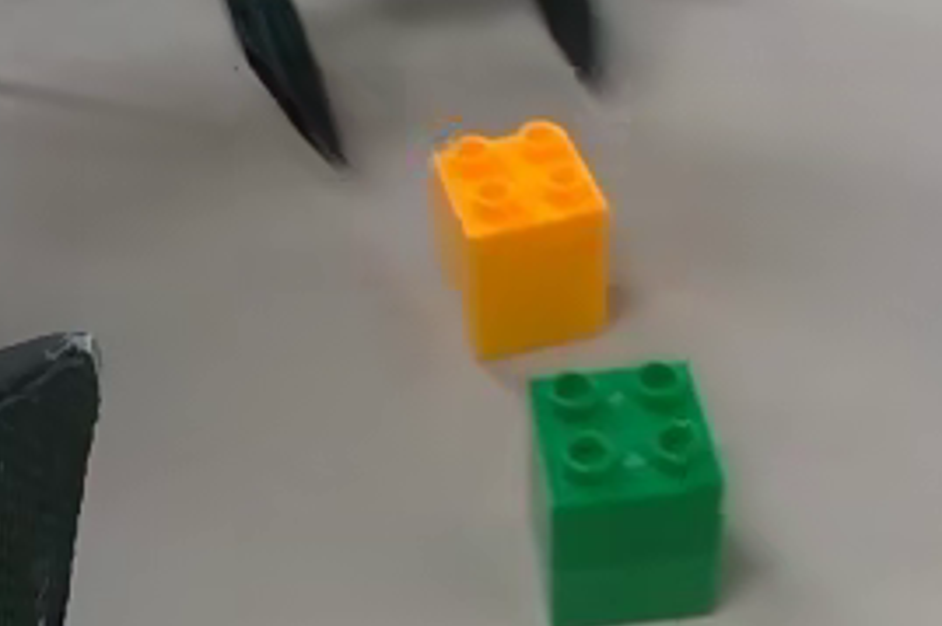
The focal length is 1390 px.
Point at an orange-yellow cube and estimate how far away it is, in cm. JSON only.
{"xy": [520, 215], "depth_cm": 28.8}
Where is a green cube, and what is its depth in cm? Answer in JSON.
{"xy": [628, 487], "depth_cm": 23.0}
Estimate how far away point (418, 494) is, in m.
0.277
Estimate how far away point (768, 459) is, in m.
0.277
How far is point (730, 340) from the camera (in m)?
0.304
